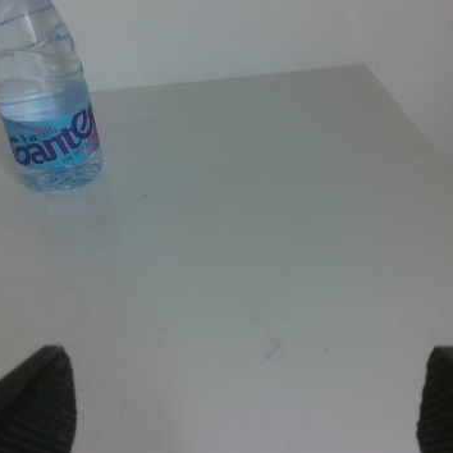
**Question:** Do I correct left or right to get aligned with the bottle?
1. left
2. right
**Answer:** 1

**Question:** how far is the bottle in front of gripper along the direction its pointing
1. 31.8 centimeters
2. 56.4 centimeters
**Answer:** 1

